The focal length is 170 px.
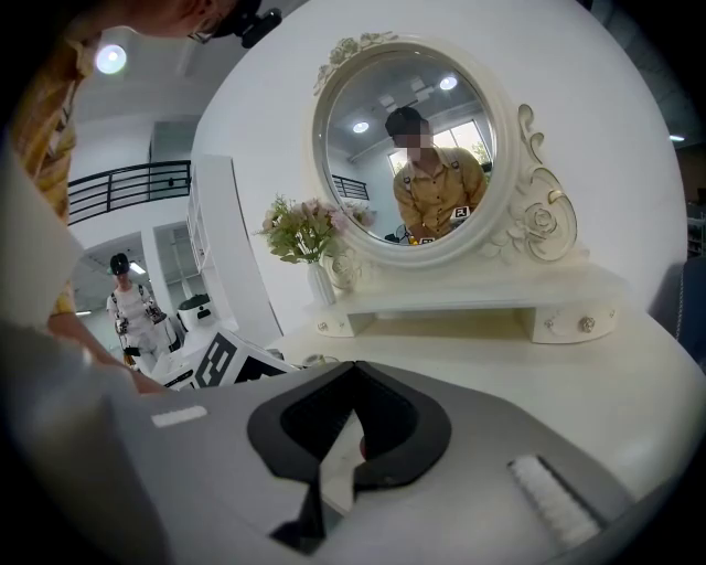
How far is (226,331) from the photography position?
12.6 cm

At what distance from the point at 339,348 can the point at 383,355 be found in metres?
0.124

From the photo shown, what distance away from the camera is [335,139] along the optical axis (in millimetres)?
405

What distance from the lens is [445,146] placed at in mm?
275

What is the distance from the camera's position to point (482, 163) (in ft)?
0.799

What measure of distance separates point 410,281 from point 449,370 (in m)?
0.226

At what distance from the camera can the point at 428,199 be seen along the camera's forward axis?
34.0cm

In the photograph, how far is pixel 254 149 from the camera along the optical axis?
65.2 cm

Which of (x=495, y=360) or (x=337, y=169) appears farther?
(x=337, y=169)

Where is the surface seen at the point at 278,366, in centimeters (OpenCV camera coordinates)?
(-6.3, 7.2, 12.1)

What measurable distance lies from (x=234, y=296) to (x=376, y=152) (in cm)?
99.5

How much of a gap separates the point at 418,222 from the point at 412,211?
3.1cm

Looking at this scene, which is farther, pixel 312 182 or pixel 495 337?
pixel 312 182

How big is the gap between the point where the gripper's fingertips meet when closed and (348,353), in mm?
280

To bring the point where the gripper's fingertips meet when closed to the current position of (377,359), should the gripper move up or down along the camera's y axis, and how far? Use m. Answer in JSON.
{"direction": "down", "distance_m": 0.107}

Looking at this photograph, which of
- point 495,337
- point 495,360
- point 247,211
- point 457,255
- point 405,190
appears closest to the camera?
point 495,360

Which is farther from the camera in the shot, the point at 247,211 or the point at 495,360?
the point at 247,211

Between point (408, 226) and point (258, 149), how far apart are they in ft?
2.731

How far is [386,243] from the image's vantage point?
0.413 meters

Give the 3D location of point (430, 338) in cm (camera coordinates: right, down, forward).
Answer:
(16.0, 12.3, 32.0)

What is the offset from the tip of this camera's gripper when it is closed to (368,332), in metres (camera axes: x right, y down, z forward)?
(0.045, 0.087, 0.319)

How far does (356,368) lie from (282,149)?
76.7 centimetres

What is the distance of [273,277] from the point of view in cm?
90.3

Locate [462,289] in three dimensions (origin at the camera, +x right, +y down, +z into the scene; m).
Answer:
(0.212, 0.019, 0.293)

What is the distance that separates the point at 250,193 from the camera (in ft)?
2.561

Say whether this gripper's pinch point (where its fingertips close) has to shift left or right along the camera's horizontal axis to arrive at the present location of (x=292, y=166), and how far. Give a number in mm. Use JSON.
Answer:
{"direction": "left", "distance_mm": 221}

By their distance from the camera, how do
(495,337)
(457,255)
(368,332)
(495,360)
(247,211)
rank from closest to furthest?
1. (495,360)
2. (495,337)
3. (457,255)
4. (368,332)
5. (247,211)
